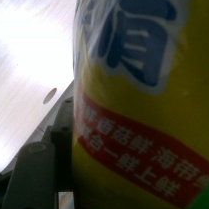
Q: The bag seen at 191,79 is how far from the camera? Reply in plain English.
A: By my estimate, the bag seen at 191,79 is 4.9 centimetres from the camera.
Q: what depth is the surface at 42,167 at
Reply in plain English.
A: The surface at 42,167 has a depth from the camera of 6.9 centimetres.
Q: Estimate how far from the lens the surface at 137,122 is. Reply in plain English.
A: The distance between the lens and the surface at 137,122 is 5.5 centimetres.
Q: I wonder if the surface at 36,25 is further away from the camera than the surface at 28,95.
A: no
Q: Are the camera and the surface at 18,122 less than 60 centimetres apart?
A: yes
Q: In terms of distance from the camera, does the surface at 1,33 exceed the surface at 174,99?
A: yes
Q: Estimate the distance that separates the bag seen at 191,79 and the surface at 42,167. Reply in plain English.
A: Measured point to point, the bag seen at 191,79 and the surface at 42,167 are 5.1 centimetres apart.
